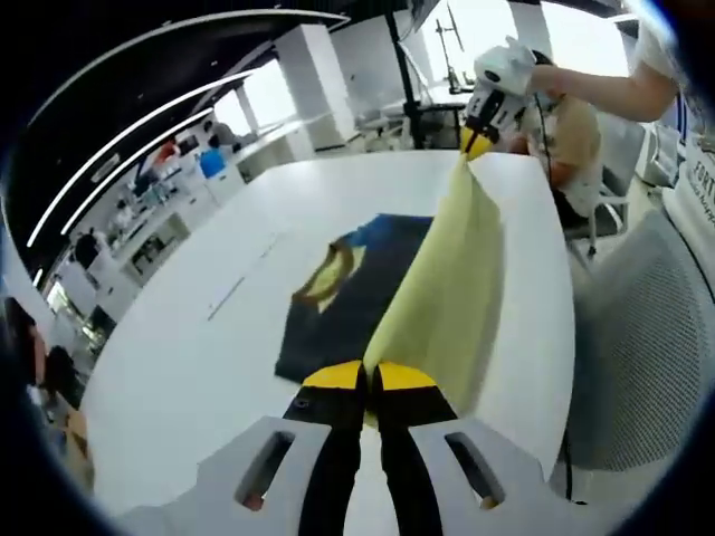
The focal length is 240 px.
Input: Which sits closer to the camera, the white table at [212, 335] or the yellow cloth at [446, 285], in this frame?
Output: yellow cloth
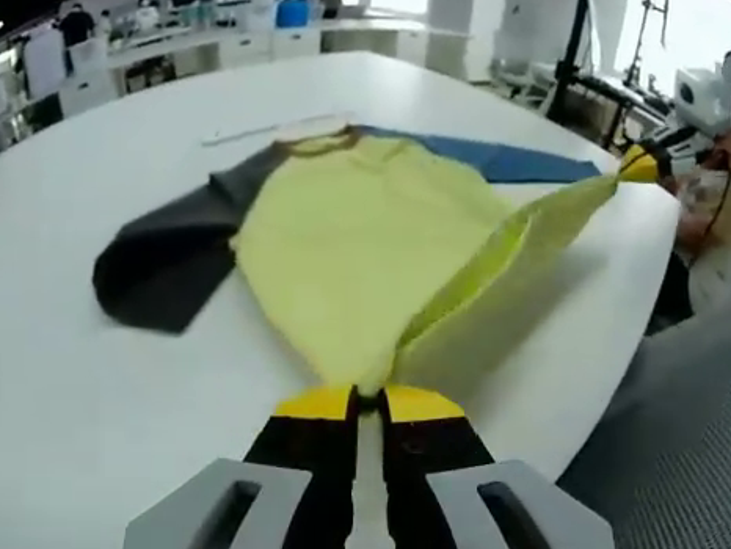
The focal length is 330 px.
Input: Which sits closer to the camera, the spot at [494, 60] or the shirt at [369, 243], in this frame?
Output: shirt at [369, 243]
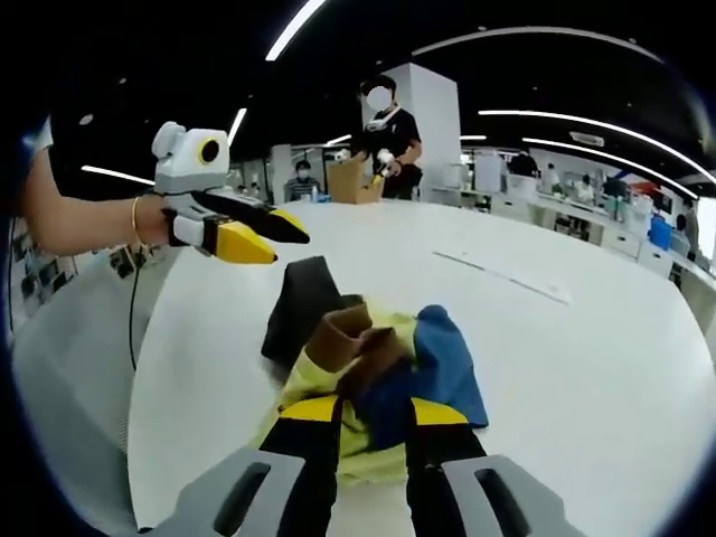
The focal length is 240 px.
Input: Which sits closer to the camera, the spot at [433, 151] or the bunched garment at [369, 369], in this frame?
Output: bunched garment at [369, 369]
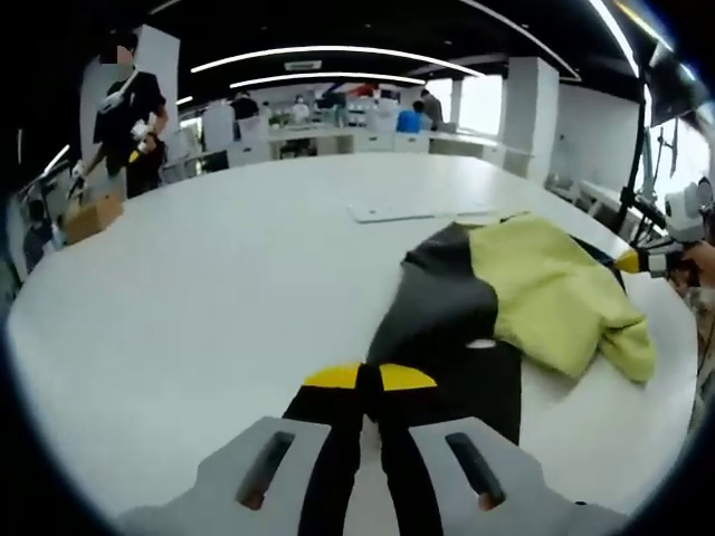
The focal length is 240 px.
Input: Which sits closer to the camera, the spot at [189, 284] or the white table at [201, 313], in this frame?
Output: white table at [201, 313]
